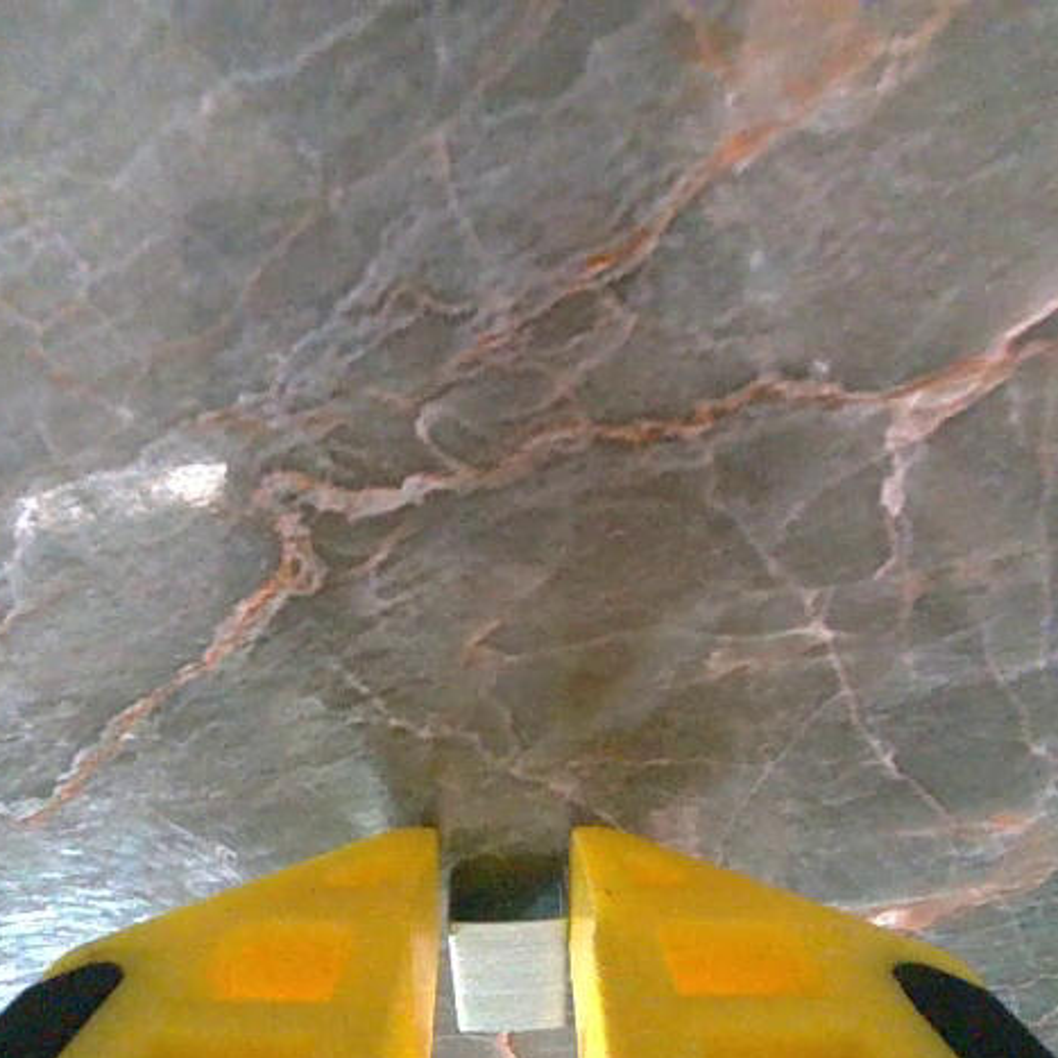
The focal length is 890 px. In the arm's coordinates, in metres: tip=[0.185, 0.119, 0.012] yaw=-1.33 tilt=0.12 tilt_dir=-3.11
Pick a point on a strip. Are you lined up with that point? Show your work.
Strip: pixel (508, 982)
Spot straight below the gripper: (508, 869)
Error right in the image ≈ 0.000 m
Error up in the image ≈ -0.011 m
Image right, in the arm's axes = (cos(yaw), sin(yaw)) = (cos(-1.33), sin(-1.33)) = (0.238, -0.971)
Image up, in the arm's axes = (-sin(yaw), cos(yaw)) = (0.971, 0.238)
Move = error right * image right + error up * image up = 0.000 * (0.238, -0.971) + (-0.011) * (0.971, 0.238) = (-0.011, -0.003) m
New position = tip + move = (0.185, 0.119) + (-0.011, -0.003) = (0.174, 0.116) m
Distance to move = sqrt((-0.011)^2 + (-0.003)^2) = 0.011 m
Lined up (within 0.02 m)? 0.011 < 0.02, so yes
